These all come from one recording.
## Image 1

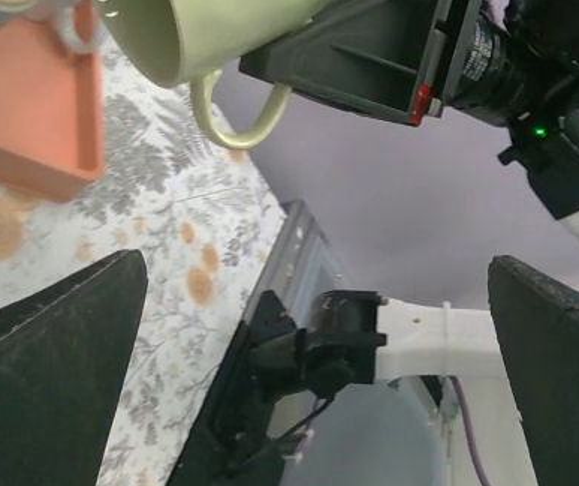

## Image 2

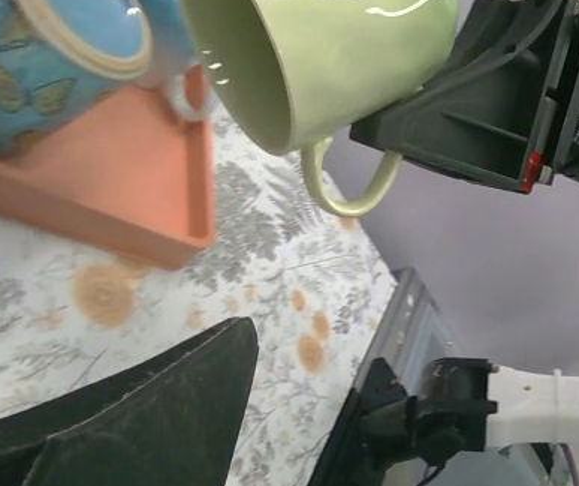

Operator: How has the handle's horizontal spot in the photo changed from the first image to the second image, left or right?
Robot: right
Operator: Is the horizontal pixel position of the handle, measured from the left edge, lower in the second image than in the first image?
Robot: no
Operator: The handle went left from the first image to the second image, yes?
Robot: no
